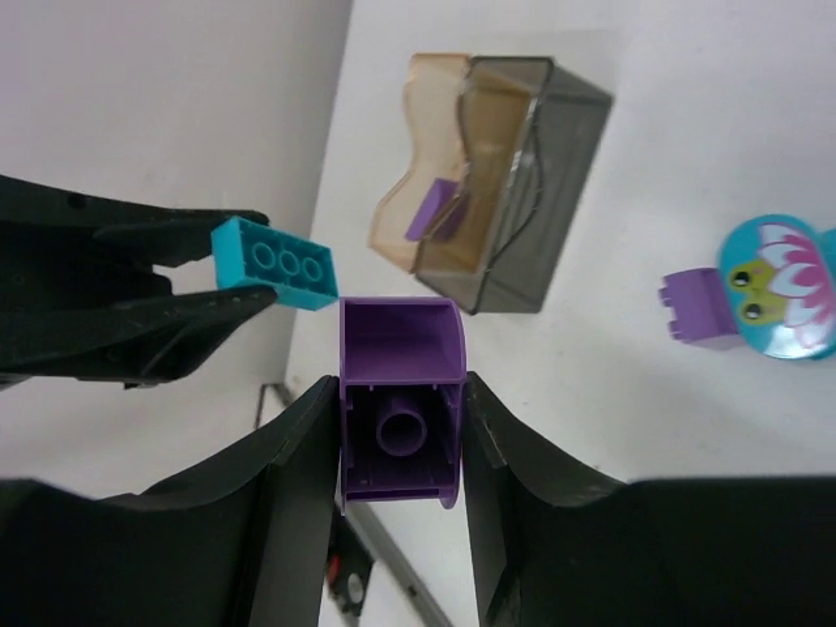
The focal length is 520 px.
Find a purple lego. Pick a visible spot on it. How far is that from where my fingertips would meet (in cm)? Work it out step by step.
Where the fingertips would meet: pixel (402, 384), depth ≈ 14.9 cm
Purple lego: pixel (401, 345), depth ≈ 14.7 cm
Forward = object depth − fingertip depth = 14.7 − 14.9 = -0.2 cm
Right of the fingertips ≈ 0.0 cm
Down from the fingertips ≈ -1.1 cm
Total distance = √(forward² + right² + down²) = √((-0.2)² + 0.0² + (-1.1)²) = 1.1 cm
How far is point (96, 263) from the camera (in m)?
0.25
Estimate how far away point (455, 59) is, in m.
0.36
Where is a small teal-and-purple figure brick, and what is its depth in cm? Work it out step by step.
Location: (767, 297)
Edge pixels: (747, 221), (747, 344)
Size in the image = 344 − 221 = 123 px
True size ≈ 5.3 cm
Depth = focal length × true size ÷ size in the image = 520 × 5.3 ÷ 123 = 22.4 cm
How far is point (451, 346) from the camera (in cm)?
14.1
